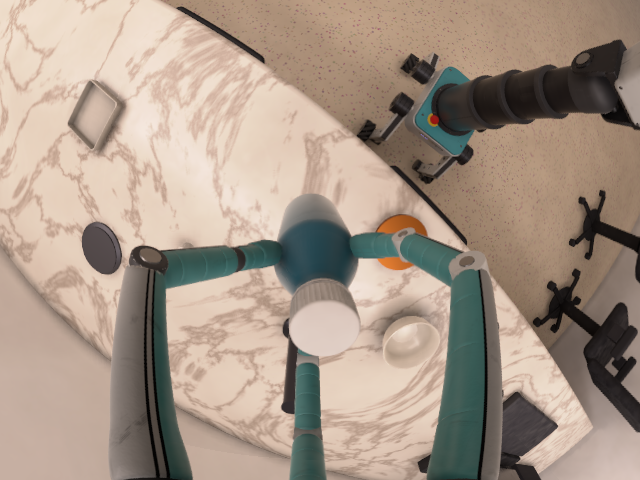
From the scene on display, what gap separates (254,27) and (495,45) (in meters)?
1.306

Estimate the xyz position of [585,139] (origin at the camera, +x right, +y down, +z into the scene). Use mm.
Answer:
(1873, -709, 1244)

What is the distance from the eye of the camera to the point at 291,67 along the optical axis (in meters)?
1.135

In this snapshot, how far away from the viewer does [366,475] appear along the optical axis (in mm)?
725

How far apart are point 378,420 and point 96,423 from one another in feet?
2.233

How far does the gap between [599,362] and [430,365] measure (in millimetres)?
1563

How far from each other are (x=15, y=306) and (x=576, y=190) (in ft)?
9.143

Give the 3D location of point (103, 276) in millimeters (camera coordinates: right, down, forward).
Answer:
(-449, 76, 456)

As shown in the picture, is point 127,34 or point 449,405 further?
point 127,34

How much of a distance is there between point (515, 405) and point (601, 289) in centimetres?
221.8

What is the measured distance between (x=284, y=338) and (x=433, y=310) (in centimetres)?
29.2

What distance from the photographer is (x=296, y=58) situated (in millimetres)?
1121

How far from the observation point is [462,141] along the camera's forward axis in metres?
0.887

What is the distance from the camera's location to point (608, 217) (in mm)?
1436

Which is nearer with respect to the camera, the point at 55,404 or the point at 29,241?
the point at 55,404

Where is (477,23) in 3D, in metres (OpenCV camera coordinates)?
(0.872, -1.199, 1.044)

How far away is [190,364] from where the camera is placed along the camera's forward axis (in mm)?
527

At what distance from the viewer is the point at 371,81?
3.831ft

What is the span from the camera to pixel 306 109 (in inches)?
15.09

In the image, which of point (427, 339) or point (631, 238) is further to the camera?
point (631, 238)

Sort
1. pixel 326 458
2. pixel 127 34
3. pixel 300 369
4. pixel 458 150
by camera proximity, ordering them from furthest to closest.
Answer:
pixel 458 150 > pixel 326 458 > pixel 127 34 > pixel 300 369

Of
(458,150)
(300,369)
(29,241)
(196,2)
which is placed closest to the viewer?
(300,369)

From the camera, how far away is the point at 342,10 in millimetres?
1041
